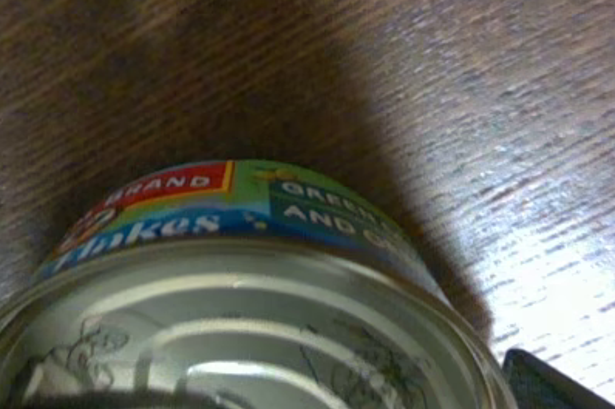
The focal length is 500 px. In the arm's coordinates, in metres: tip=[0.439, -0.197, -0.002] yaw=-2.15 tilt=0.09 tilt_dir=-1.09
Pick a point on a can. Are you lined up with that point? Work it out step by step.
Can: pixel (232, 337)
Where the gripper would land: (268, 357)
Error right in the image ≈ -0.005 m
Error up in the image ≈ 0.026 m
Image right, in the arm's axes = (cos(yaw), sin(yaw)) = (cos(-2.15), sin(-2.15)) = (-0.547, -0.837)
Image up, in the arm's axes = (-sin(yaw), cos(yaw)) = (0.837, -0.547)
Move = error right × image right + error up × image up = -0.005 × (-0.547, -0.837) + 0.026 × (0.837, -0.547) = (0.024, -0.010) m
New position = tip + move = (0.439, -0.197) + (0.024, -0.010) = (0.463, -0.207) m
Distance to move = √(0.024² + (-0.010)²) = 0.026 m
Lined up (within 0.02 m)? 0.026 ≥ 0.02, so no
